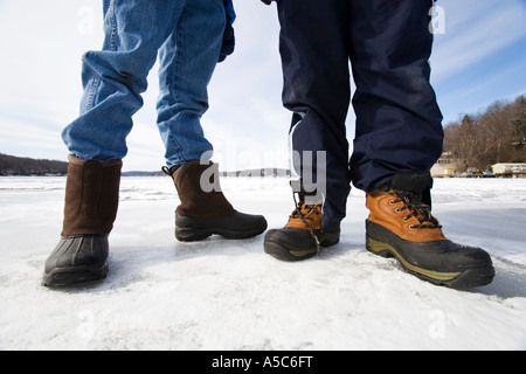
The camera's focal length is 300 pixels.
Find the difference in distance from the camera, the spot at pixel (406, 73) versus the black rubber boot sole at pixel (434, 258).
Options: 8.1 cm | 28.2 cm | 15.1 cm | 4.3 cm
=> 15.1 cm
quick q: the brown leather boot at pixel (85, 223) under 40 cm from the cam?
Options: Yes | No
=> No
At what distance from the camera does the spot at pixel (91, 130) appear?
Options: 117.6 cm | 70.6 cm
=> 70.6 cm
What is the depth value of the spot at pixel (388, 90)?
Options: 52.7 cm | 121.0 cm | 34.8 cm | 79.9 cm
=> 79.9 cm
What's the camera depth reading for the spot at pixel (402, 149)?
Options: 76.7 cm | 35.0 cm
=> 76.7 cm
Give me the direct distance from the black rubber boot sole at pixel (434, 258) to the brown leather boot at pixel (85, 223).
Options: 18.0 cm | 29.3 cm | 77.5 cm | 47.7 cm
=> 77.5 cm
